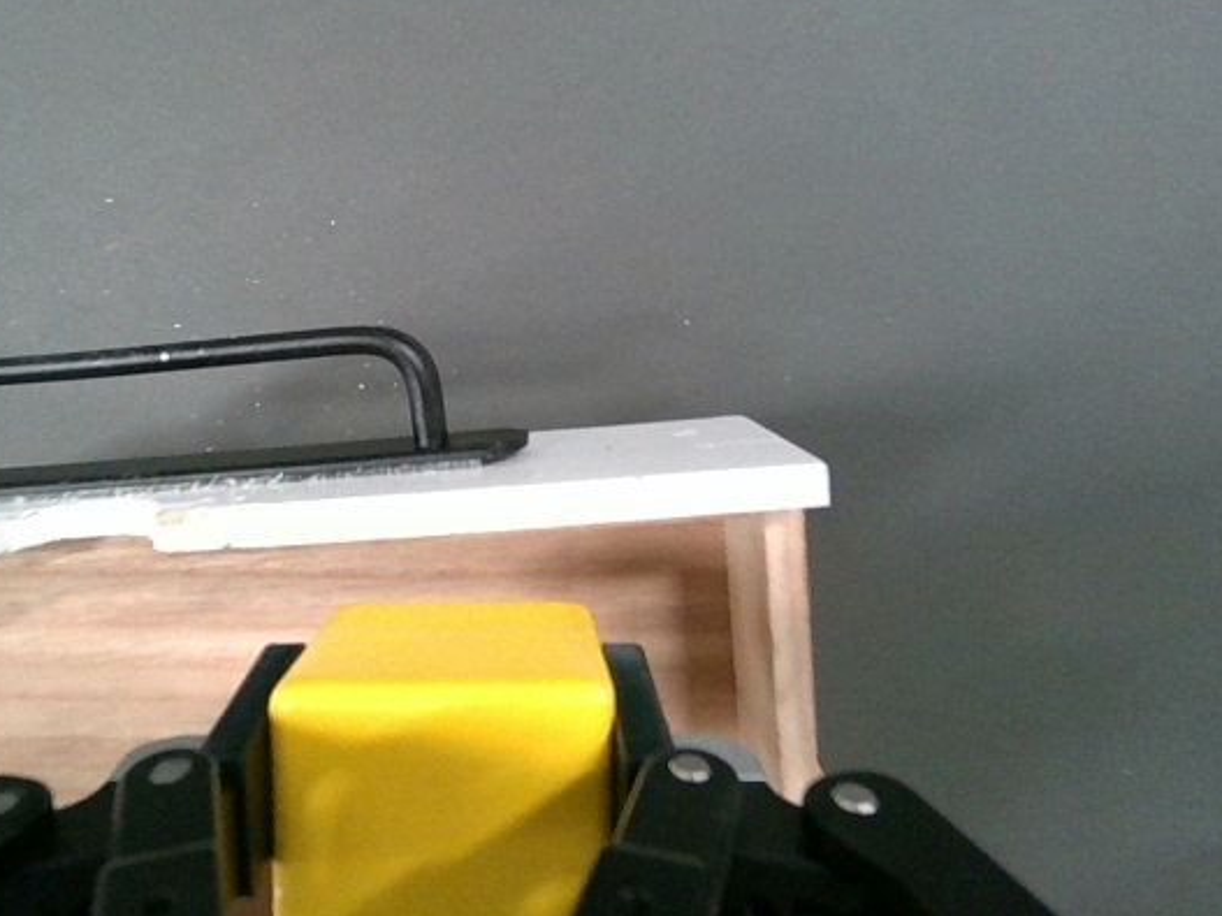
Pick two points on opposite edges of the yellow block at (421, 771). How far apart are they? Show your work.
Physical span ≈ 4.7 cm
Opposite edges: (274, 771), (608, 771)
Apparent span = 608 − 274 = 334 px
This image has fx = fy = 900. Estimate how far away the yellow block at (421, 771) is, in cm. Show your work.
Depth = focal length × physical span ÷ apparent span = 900 × 4.7 ÷ 334 = 12.7 cm
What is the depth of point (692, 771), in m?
0.115
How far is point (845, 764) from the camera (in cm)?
37.9
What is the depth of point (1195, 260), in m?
0.355
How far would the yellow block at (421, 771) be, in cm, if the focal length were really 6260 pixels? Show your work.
Depth = focal length × physical span ÷ apparent span = 6260 × 4.7 ÷ 334 = 88.1 cm
